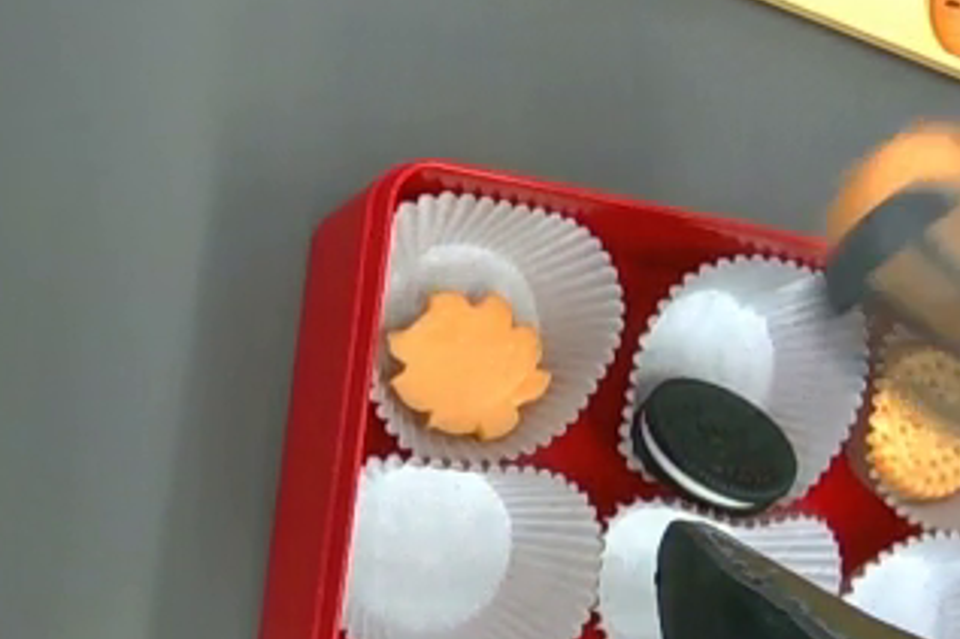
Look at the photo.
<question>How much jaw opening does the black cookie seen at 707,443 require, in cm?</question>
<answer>4.8</answer>
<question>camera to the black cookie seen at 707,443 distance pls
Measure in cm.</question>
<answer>33.4</answer>
